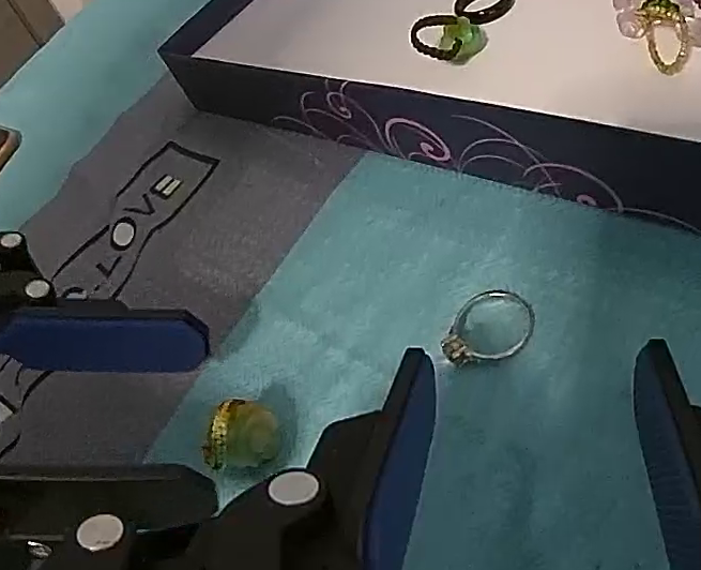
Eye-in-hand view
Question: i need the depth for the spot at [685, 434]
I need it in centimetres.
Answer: About 8.4 cm.

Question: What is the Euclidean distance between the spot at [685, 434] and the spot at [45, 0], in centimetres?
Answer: About 153.1 cm.

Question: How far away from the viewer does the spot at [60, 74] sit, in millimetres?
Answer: About 407 mm.

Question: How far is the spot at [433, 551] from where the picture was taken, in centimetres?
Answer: About 12.6 cm.

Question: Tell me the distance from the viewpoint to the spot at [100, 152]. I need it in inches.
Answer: About 11.8 in.

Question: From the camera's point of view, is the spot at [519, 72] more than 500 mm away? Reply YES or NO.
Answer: NO.

